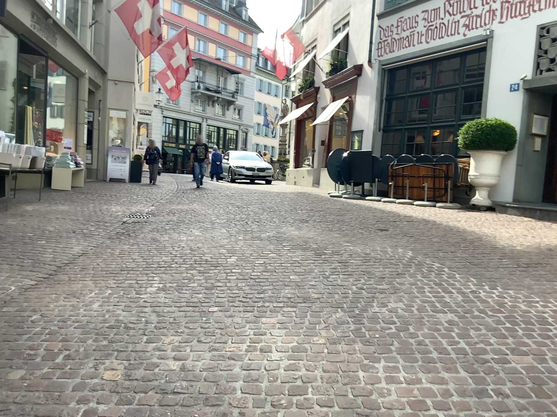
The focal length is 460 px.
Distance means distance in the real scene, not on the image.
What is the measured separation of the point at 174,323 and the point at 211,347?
0.47 meters

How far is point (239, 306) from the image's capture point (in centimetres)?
344

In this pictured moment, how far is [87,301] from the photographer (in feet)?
11.5

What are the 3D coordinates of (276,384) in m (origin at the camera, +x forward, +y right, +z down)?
(2.35, 0.01, 0.90)

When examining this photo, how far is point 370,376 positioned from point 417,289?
1.61 meters

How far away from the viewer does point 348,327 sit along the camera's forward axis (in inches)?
120

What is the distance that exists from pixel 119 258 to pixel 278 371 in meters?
2.88

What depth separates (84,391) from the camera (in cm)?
229

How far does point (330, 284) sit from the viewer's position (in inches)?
159

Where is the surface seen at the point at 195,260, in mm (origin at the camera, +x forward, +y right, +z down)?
(4832, -825, 549)

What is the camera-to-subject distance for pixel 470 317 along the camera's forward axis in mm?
3223

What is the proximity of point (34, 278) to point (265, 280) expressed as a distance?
2.05 metres

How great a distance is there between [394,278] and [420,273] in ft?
0.99

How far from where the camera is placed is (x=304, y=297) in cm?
366

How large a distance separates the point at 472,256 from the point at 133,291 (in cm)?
349

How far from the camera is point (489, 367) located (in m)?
2.53

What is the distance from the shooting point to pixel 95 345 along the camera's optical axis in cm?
278

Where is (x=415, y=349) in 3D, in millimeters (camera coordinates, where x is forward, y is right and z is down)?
(2740, 847, 845)
